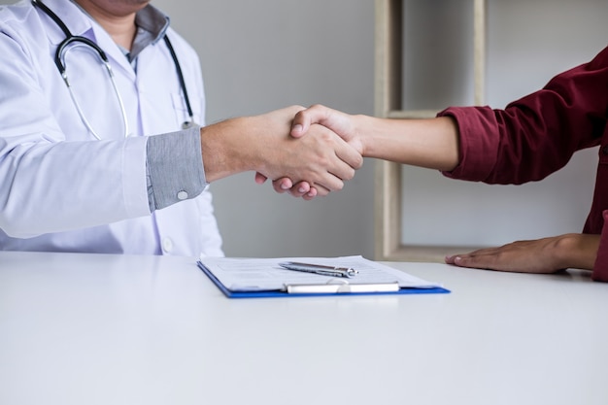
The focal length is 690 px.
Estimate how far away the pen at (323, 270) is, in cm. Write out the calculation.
Edges: (279, 264), (356, 273)
Actual span across the line of sight ≈ 11.2 cm
Span in the image = √((356 - 279)² + (273 - 264)²) = 78 px
Depth = focal length · actual span / span in the image = 690 · 11.2 / 78 = 99.1 cm
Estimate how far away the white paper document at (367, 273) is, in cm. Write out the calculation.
Edges: (222, 285), (437, 283)
Actual span across the line of sight ≈ 30.2 cm
Span in the image = √((437 - 222)² + (285 - 283)²) = 215 px
Depth = focal length · actual span / span in the image = 690 · 30.2 / 215 = 96.9 cm
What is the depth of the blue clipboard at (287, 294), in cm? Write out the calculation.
Edges: (197, 266), (449, 293)
Actual span across the line of sight ≈ 31.2 cm
Span in the image = √((449 - 197)² + (293 - 266)²) = 253 px
Depth = focal length · actual span / span in the image = 690 · 31.2 / 253 = 85.1 cm
